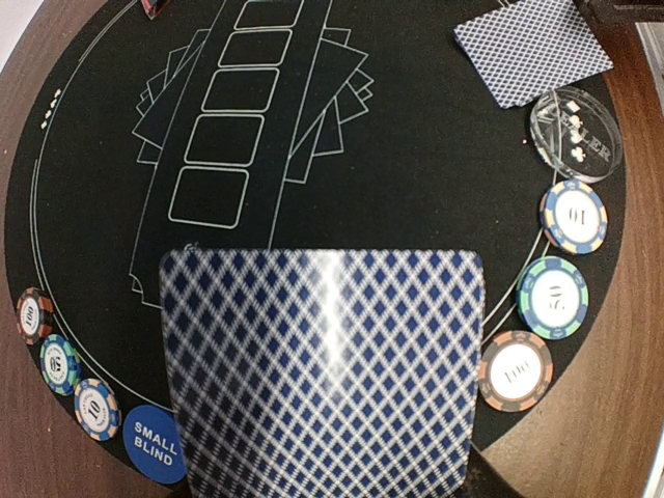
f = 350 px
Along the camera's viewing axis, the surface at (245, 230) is 17.7 centimetres out.
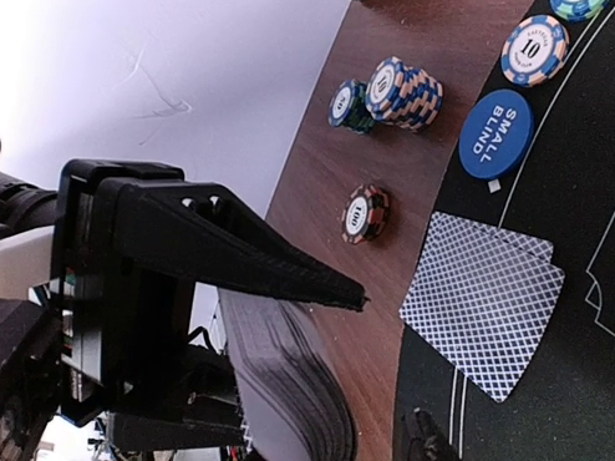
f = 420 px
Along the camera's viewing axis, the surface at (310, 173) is 41.7 centimetres out.
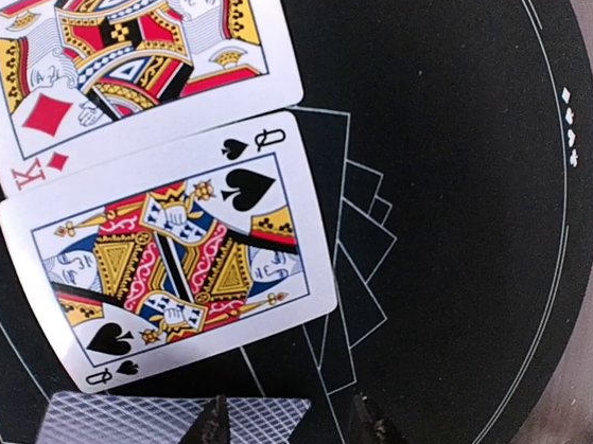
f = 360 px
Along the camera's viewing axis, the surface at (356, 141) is 10.2 centimetres out.
